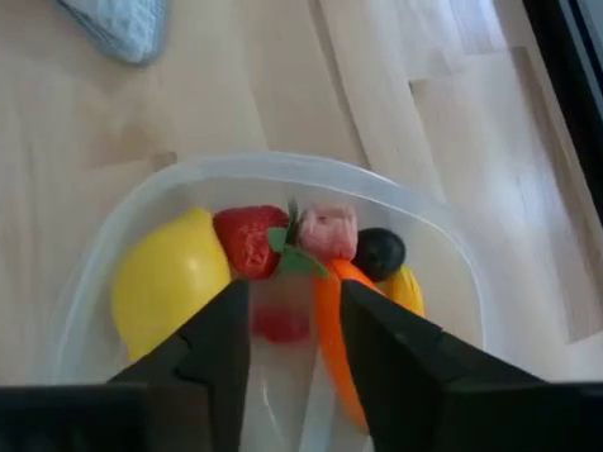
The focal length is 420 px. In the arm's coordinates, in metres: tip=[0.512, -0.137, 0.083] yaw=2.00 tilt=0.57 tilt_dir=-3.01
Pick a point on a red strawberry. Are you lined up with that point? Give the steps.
Red strawberry: pixel (250, 241)
Spot straight below the gripper: (254, 300)
Gap right in the picture ≈ -0.007 m
Gap up in the picture ≈ 0.022 m
Picture right, in the arm's axes = (cos(yaw), sin(yaw)) = (cos(2.00), sin(2.00)) = (-0.416, 0.909)
Picture up, in the arm's axes = (-sin(yaw), cos(yaw)) = (-0.909, -0.416)
Move = gap right * picture right + gap up * picture up = -0.007 * (-0.416, 0.909) + 0.022 * (-0.909, -0.416) = (-0.017, -0.016) m
New position = tip + move = (0.512, -0.137) + (-0.017, -0.016) = (0.495, -0.153) m
Distance to move = sqrt((-0.017)^2 + (-0.016)^2) = 0.023 m
Lined up (within 0.02 m)? 0.023 >= 0.02, so no
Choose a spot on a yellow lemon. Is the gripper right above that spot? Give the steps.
Yellow lemon: pixel (169, 271)
Spot straight below the gripper: (254, 300)
Gap right in the picture ≈ -0.037 m
Gap up in the picture ≈ 0.009 m
Picture right, in the arm's axes = (cos(yaw), sin(yaw)) = (cos(2.00), sin(2.00)) = (-0.416, 0.909)
Picture up, in the arm's axes = (-sin(yaw), cos(yaw)) = (-0.909, -0.416)
Move = gap right * picture right + gap up * picture up = -0.037 * (-0.416, 0.909) + 0.009 * (-0.909, -0.416) = (0.007, -0.037) m
New position = tip + move = (0.512, -0.137) + (0.007, -0.037) = (0.519, -0.174) m
Distance to move = sqrt(0.007^2 + (-0.037)^2) = 0.038 m
Lined up (within 0.02 m)? 0.038 >= 0.02, so no
